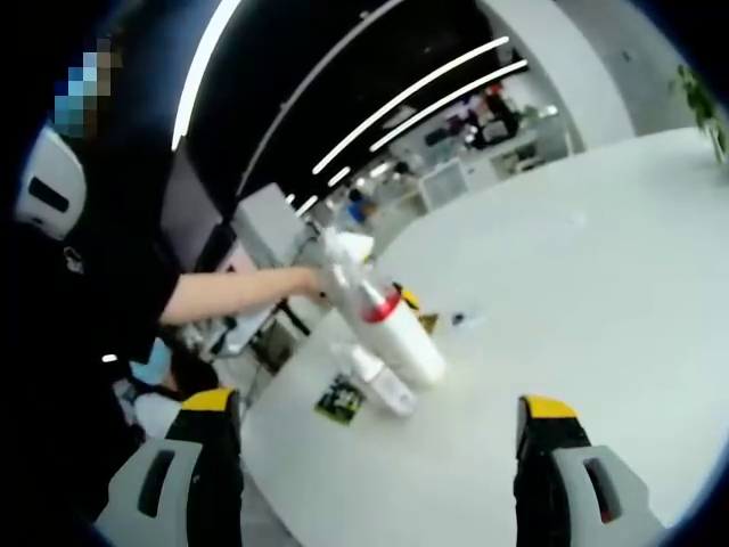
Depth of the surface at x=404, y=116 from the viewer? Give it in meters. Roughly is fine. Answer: ~4.16 meters
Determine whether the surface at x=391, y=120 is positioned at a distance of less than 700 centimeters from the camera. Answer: yes
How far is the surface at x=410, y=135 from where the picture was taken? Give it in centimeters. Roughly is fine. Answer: ~441 centimeters
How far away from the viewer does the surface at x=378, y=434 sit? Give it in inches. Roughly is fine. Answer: ~10 inches
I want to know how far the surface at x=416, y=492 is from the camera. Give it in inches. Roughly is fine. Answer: ~6 inches
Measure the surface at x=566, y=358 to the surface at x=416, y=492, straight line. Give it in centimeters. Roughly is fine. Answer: ~20 centimeters
